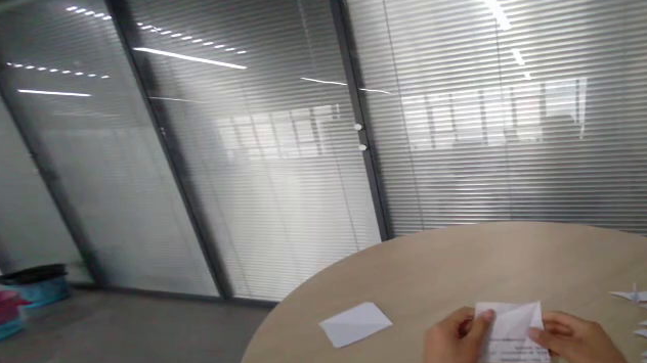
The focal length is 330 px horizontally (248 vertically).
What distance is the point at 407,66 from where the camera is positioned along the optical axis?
116.4 centimetres

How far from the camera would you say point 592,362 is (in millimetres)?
247

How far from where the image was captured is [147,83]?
205.4cm

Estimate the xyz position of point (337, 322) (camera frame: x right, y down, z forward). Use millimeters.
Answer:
(23, 298, 547)

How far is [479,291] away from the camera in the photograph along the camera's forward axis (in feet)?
1.76

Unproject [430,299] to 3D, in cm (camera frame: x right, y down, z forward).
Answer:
(17.9, 27.9, 55.1)

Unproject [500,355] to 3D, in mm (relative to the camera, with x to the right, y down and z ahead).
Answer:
(190, 265, 323)

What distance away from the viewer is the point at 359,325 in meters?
0.53

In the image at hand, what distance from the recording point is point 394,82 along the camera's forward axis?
1246mm

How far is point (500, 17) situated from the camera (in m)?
0.96

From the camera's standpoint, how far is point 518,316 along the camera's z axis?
0.34 m

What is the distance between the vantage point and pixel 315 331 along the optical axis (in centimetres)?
53.7
